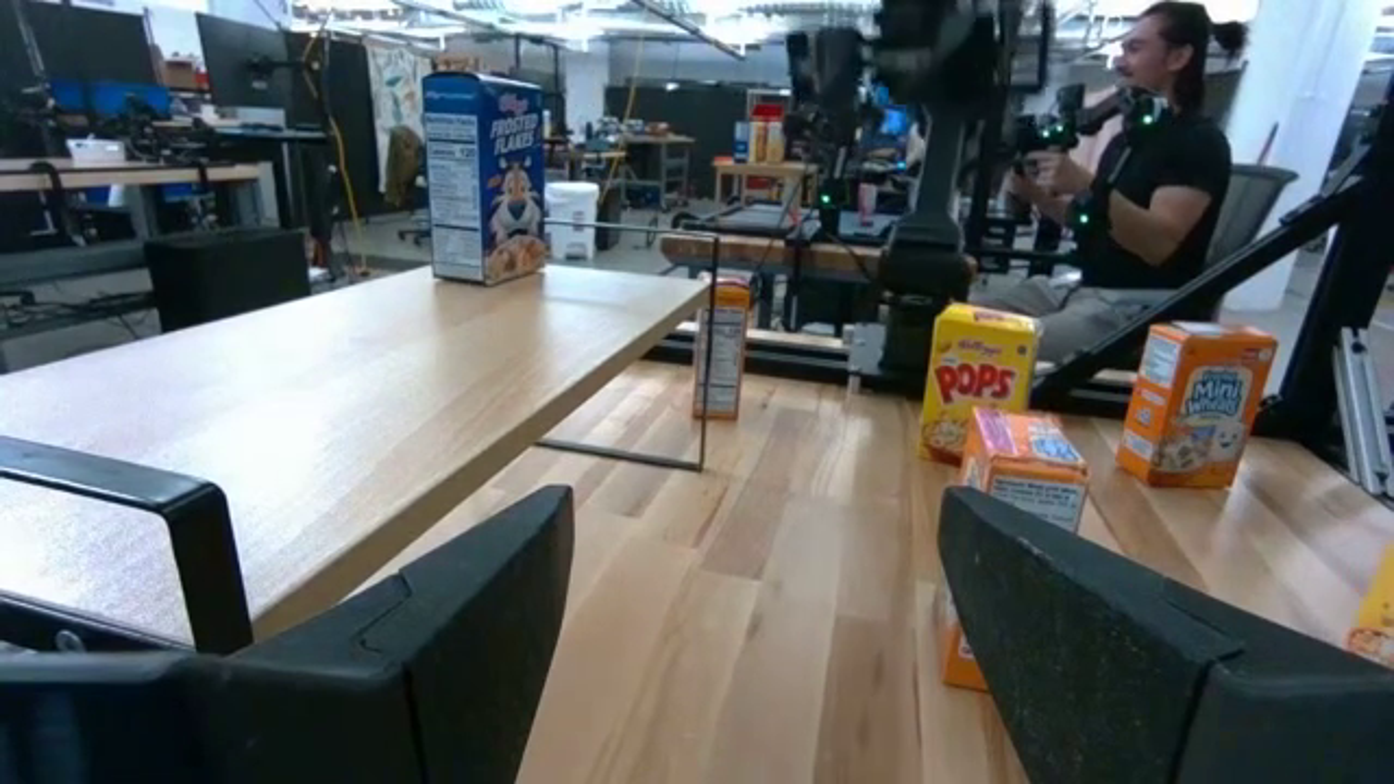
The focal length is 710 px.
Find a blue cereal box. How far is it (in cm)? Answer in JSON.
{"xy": [482, 118], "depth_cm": 41.1}
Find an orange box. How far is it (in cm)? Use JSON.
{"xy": [1024, 464], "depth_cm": 29.9}
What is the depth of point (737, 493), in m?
0.518
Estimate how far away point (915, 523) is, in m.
0.488
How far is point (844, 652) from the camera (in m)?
0.361
